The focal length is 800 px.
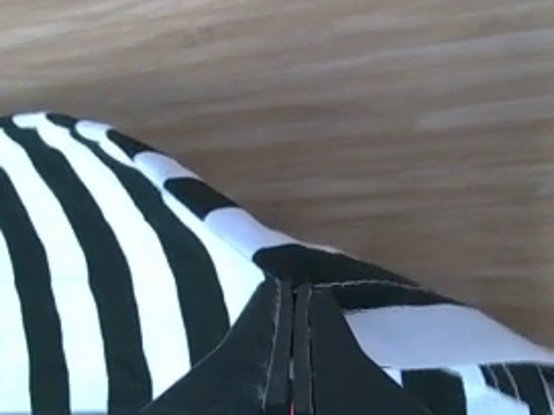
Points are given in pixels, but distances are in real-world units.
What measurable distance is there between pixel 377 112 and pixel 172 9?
0.077m

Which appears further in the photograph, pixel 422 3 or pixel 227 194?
pixel 227 194

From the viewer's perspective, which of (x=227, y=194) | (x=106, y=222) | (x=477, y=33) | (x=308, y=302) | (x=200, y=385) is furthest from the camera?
(x=106, y=222)

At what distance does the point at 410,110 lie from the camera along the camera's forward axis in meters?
0.222

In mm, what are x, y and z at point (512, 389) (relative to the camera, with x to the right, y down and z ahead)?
(63, 49, 211)

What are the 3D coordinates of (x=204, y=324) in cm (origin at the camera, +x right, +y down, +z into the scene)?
(-2.3, 3.8, 26.3)

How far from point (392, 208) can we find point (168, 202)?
7.8 centimetres

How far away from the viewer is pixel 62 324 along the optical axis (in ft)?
0.963

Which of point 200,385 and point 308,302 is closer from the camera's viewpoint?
point 200,385

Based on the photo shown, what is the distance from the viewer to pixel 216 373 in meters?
0.097

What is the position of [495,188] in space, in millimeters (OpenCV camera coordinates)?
(59, -5, 213)

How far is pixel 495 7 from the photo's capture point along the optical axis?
0.206 metres

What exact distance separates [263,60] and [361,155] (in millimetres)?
42

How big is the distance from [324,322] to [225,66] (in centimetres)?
14.5

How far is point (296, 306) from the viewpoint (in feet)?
0.423

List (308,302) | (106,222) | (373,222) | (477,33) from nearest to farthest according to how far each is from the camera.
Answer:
(308,302), (477,33), (373,222), (106,222)

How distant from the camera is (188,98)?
257mm

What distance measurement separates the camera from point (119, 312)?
281 millimetres

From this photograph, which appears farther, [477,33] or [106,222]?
[106,222]

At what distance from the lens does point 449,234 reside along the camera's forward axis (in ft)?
0.726

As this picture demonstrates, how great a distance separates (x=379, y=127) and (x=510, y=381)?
0.258ft

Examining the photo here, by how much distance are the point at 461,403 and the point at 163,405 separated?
0.144 m

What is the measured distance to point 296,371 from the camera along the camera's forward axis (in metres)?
0.100
